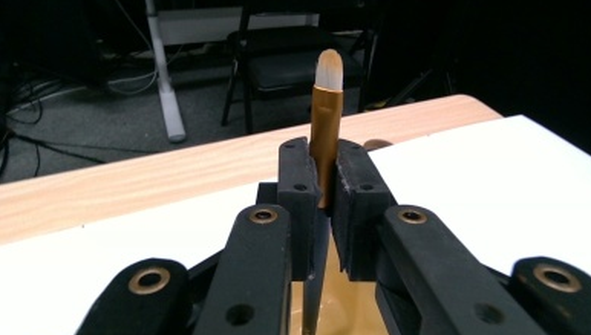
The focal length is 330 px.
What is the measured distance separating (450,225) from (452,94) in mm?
1159

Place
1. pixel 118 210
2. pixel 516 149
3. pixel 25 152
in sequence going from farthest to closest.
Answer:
pixel 25 152 → pixel 516 149 → pixel 118 210

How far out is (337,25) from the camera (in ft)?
7.330

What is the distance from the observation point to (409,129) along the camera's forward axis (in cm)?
48.1

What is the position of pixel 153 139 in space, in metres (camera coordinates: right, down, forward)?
(-0.605, -0.118, 1.422)

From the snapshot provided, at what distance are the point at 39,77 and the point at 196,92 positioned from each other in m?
0.786

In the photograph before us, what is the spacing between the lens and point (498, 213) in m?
0.345

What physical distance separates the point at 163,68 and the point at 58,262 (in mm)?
1430

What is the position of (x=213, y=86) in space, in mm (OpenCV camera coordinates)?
(-437, -434, 1778)

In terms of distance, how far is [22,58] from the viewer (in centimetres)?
159.4

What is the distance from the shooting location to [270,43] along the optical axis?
114.3 cm

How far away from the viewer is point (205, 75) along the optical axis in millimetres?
1853

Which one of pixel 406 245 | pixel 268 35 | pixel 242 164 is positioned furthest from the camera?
pixel 268 35

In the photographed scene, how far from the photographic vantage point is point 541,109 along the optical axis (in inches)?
38.67

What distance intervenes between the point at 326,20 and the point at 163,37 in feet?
3.631

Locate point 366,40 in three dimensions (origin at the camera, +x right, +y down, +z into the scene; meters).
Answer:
(0.231, -0.412, 1.071)

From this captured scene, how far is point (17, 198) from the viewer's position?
1.113ft

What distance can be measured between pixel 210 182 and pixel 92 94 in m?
1.601

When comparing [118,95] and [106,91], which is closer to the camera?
[106,91]

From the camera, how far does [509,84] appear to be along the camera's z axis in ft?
3.514

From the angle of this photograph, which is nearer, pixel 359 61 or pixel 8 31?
pixel 359 61

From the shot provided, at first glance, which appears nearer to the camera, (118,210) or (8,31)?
(118,210)

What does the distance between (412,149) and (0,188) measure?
1.514 feet
